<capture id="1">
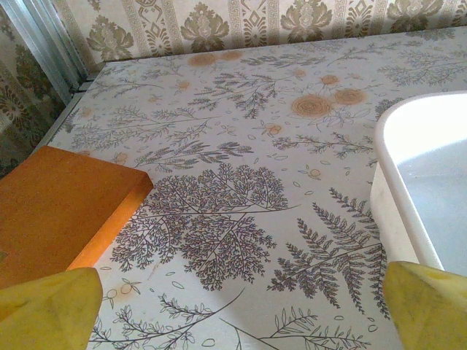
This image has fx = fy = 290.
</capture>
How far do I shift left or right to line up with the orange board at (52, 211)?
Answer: 0.136 metres left
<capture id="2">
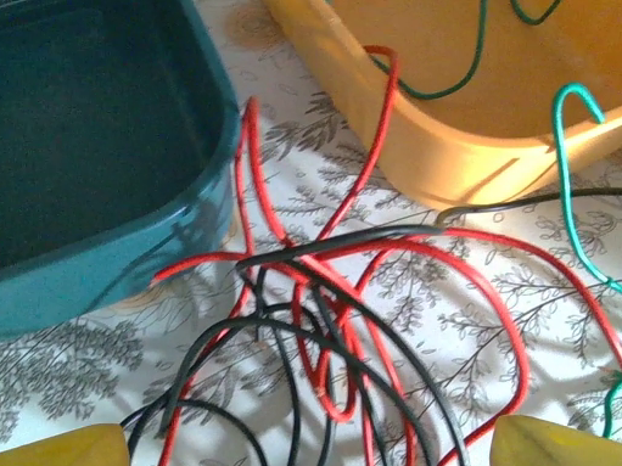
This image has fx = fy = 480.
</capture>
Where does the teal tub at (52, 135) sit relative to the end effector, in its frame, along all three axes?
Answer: 0.134 metres left, 0.027 metres up and 0.186 metres forward
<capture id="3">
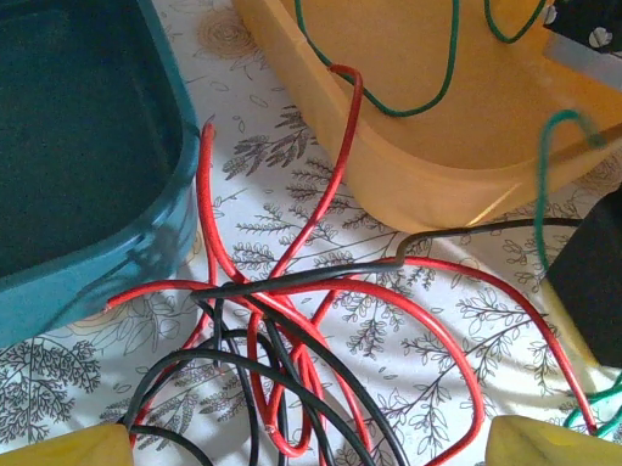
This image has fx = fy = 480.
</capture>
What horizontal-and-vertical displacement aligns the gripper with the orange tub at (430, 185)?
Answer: 0.044 metres right and 0.026 metres up
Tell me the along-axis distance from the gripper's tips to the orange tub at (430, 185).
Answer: 0.094 metres
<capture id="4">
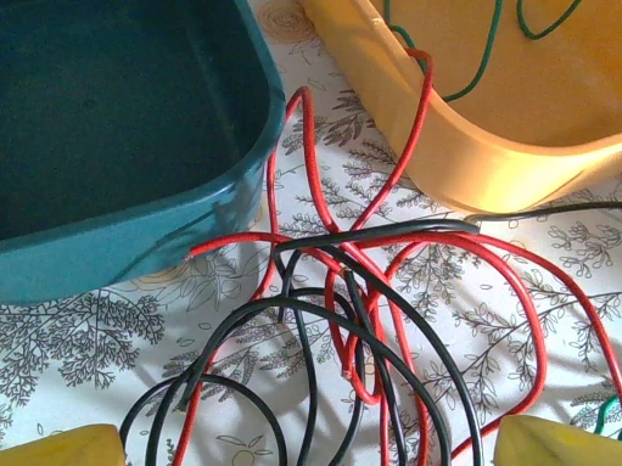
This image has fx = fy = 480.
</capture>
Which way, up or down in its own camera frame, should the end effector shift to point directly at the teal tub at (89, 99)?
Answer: up
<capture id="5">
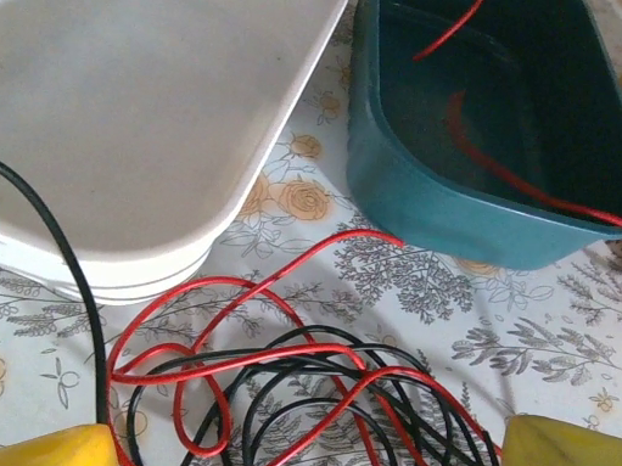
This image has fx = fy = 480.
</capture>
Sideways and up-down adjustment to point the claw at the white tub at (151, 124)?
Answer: 0.083 metres left and 0.031 metres up
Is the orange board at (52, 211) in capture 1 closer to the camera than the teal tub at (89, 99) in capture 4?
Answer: yes
